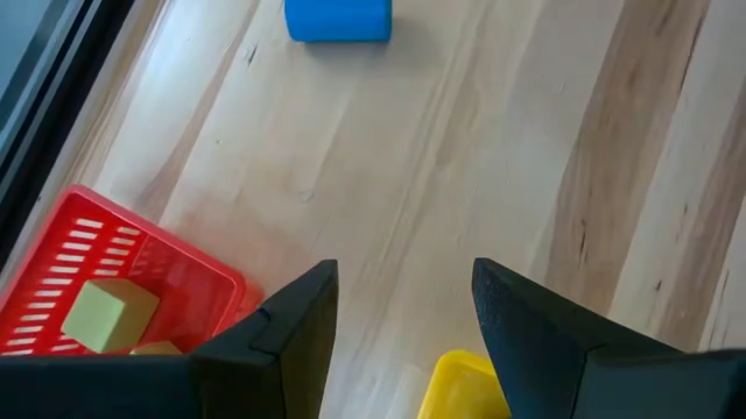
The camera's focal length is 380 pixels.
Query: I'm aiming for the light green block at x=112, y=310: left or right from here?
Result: left
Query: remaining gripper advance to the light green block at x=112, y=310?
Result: about 78 millimeters
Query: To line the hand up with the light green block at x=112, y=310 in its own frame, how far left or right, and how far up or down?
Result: left by 155 millimeters; down by 65 millimeters
